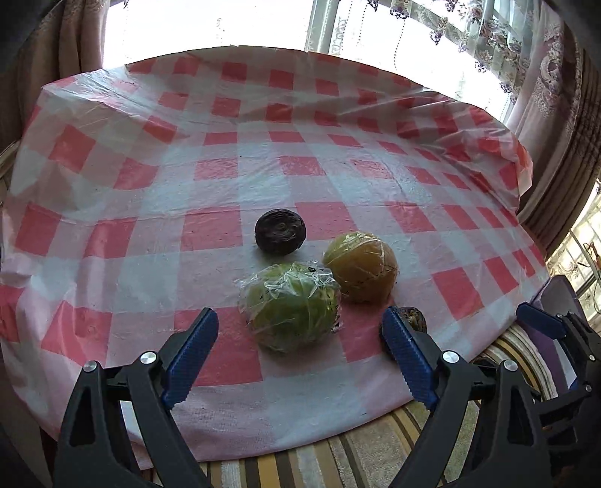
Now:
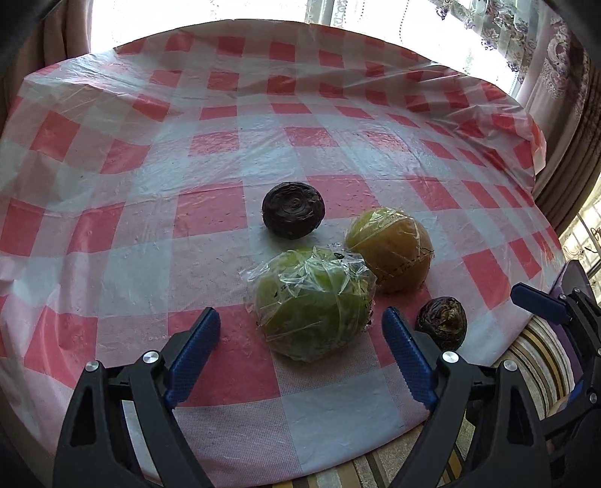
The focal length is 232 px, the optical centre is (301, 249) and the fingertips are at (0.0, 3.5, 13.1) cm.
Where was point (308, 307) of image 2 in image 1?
[285, 307]
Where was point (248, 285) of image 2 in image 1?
[241, 290]
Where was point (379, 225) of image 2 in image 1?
[349, 246]
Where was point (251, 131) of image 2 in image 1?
[249, 159]
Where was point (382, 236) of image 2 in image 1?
[351, 255]
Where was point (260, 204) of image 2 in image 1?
[253, 227]
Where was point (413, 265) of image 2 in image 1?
[377, 280]
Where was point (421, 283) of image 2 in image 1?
[387, 296]
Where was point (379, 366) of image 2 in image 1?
[346, 361]
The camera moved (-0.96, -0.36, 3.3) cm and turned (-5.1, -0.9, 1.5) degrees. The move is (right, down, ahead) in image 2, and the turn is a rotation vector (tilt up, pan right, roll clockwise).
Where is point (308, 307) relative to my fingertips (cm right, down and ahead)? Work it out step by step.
Match in image 1: (285, 307)
Lens distortion: small
With the camera's turn undone = (285, 307) rotated by (5.1, 0.9, -1.5) degrees = (290, 286)
Disparity in y = 286 - 307 = -21 px
Pixels from centre = 286 - 249 = 37 px
Depth = (focal length · move down - pixels from centre · move ahead) / disparity = (232 · (-0.36) - 37 · 3.3) / (-21) = (-83.52 - 122.1) / (-21) = -205.62 / (-21) = 9.8 cm
Right of the camera = (x - centre x) · depth / focal length = (308 - 301) · 9.8 / 232 = 0.3 cm
Down from the camera = (y - centre y) · depth / focal length = (307 - 249) · 9.8 / 232 = 2.5 cm
Offset = (right, down, depth) - fingertips = (0.3, 2.5, 9.8) - (0.0, 3.5, 13.1) = (0.3, -1.0, -3.3) cm
Between the fingers? no
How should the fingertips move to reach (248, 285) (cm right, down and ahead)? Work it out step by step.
Match in image 1: (241, 290)
Lens distortion: too large to triangulate
Depth by eye ≈ 12.3 cm
Right of the camera = (x - centre x) · depth / focal length = (248 - 301) · 12.3 / 232 = -2.8 cm
Down from the camera = (y - centre y) · depth / focal length = (285 - 249) · 12.3 / 232 = 1.9 cm
Offset = (right, down, depth) - fingertips = (-2.8, 1.9, 12.3) - (0.0, 3.5, 13.1) = (-2.8, -1.6, -0.8) cm
Between the fingers? maybe
